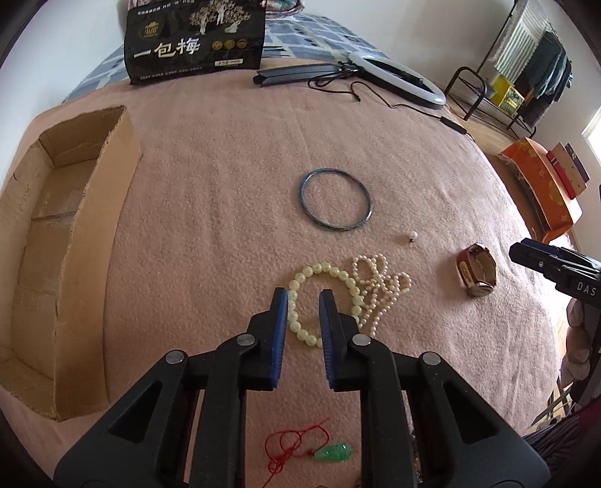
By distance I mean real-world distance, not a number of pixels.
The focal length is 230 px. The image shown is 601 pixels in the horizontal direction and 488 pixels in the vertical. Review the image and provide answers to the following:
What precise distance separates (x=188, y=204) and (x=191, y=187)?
19 millimetres

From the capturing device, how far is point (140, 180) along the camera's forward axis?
18.2 cm

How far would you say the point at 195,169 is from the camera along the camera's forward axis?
19.8cm

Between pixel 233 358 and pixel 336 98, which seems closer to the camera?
pixel 233 358

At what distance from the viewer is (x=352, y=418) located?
126mm

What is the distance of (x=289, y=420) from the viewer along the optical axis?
120 mm

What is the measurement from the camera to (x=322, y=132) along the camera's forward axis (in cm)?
25.6

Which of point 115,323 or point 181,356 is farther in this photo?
point 115,323

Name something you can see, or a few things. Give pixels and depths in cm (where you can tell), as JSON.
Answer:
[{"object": "blue bangle", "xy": [335, 202]}, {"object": "pearl strand", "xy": [379, 285]}, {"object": "open cardboard box", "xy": [94, 240]}, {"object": "loose pearl", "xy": [413, 236], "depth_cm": 20.4}, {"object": "black bag", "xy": [195, 41]}, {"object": "cream bead bracelet", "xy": [323, 267]}]

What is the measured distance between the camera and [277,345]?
0.079m

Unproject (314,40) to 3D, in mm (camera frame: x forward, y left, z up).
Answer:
(529, -40, 614)

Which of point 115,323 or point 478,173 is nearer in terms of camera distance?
point 115,323

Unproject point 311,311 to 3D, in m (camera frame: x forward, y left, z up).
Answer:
(0.160, -0.007, -0.054)

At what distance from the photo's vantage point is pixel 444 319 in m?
0.173

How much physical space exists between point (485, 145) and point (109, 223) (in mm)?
1932

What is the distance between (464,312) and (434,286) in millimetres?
51

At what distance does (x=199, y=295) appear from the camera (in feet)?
0.489

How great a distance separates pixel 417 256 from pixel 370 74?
382mm
